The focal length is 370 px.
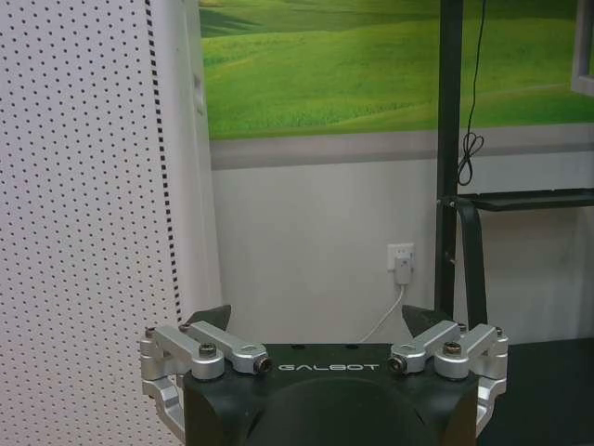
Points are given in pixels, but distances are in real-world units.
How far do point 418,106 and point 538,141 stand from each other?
1.264 ft

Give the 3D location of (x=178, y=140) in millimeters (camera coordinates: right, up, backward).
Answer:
(-185, 134, -565)

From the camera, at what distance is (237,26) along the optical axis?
999mm

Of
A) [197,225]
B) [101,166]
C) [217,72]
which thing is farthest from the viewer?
[217,72]

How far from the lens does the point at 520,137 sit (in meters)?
1.08

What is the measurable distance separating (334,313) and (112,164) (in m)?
0.81

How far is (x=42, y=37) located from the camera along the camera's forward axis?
51.1 cm

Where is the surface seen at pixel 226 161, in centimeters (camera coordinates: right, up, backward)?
(-20.6, 19.1, -105.9)

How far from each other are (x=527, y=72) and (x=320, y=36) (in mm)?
608

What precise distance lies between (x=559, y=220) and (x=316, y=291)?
2.588 feet

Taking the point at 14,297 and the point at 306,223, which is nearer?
the point at 14,297

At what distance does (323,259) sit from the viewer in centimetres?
112.2

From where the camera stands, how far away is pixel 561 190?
3.404 ft

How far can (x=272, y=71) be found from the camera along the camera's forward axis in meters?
1.02

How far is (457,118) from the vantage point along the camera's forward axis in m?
0.93

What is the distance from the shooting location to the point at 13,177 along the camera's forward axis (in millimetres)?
541

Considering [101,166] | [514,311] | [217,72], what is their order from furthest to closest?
[514,311] > [217,72] > [101,166]

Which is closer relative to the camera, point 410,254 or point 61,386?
point 61,386

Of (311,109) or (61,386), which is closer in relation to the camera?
(61,386)

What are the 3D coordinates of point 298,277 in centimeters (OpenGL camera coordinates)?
(0.0, -15.4, -112.8)

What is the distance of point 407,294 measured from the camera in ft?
3.77

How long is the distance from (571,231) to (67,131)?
4.427ft

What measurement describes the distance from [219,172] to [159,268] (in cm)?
53.5
